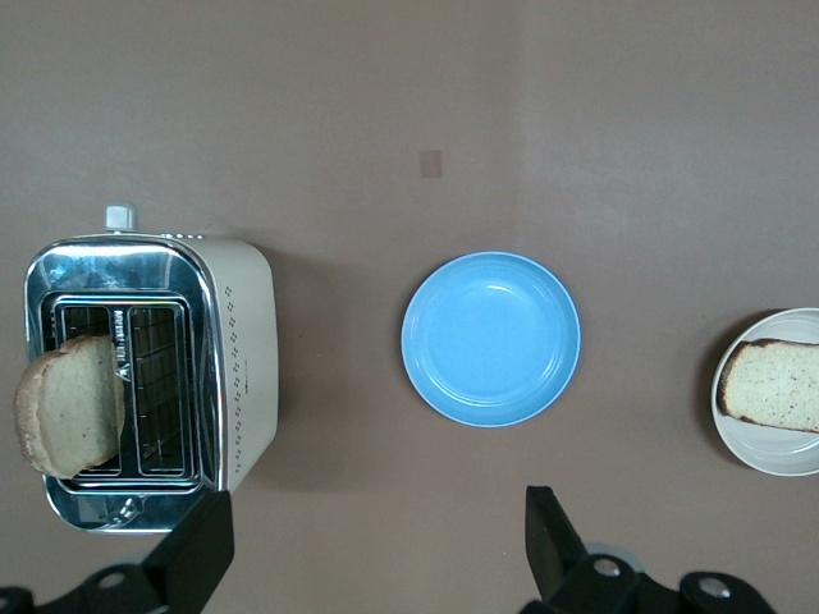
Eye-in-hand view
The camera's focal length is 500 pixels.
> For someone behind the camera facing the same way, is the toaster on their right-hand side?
No.
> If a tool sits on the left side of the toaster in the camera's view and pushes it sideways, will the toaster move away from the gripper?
No.
